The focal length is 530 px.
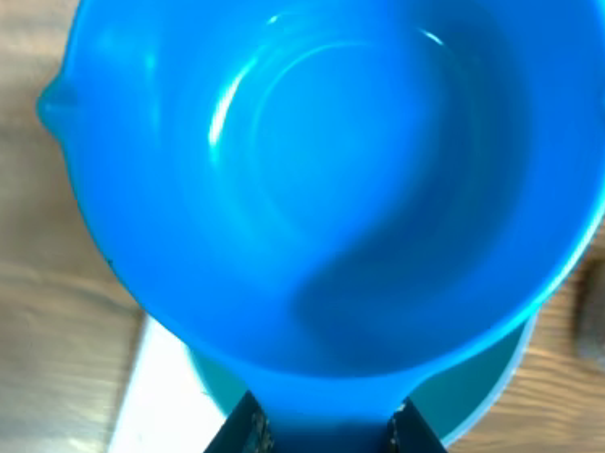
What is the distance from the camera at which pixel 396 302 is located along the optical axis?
11.1 cm

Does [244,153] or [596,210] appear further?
[244,153]

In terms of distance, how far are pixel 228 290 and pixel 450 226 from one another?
0.166 feet

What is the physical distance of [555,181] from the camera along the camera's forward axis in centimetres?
9.2

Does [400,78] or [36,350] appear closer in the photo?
[400,78]

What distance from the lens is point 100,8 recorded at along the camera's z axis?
85 mm

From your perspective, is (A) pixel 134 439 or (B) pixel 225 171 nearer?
(B) pixel 225 171

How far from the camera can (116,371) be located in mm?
275

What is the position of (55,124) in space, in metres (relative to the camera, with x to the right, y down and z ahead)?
(-0.038, -0.016, 0.084)

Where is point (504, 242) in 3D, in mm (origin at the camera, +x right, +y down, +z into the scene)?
(40, 3, 102)

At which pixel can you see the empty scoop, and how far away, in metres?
(336,152), 0.121 metres

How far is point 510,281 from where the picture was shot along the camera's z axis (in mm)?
92

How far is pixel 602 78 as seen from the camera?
81mm

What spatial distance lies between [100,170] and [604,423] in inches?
18.63

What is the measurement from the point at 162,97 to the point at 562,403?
1.354 ft

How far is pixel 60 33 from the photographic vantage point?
257mm

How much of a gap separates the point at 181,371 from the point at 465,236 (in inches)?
7.65

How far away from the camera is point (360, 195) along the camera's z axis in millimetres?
121
